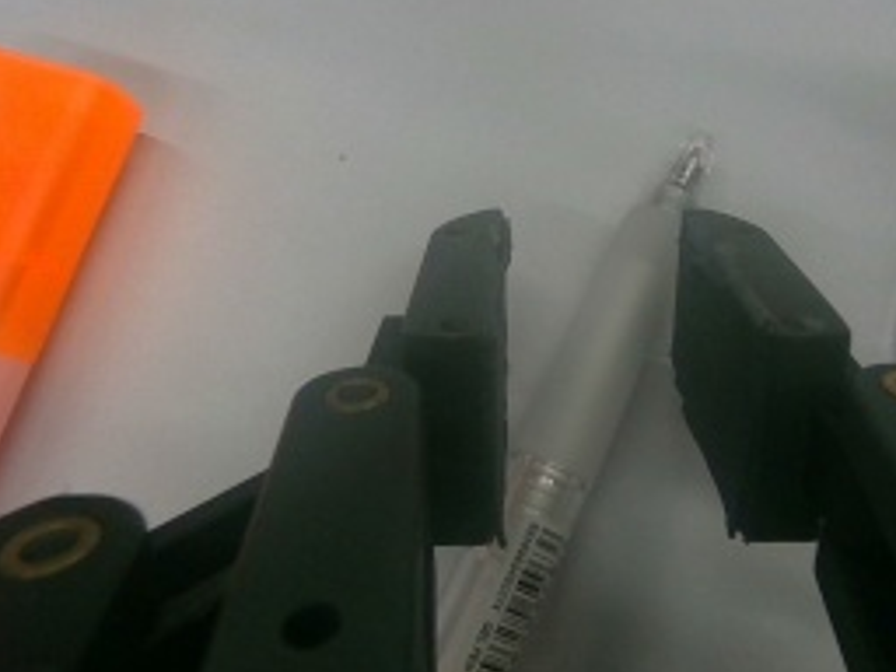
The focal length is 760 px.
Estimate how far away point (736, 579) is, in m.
0.103
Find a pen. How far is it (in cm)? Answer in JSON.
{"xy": [495, 589], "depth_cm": 9.6}
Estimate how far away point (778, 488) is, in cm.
7.6
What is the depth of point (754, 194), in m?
0.119
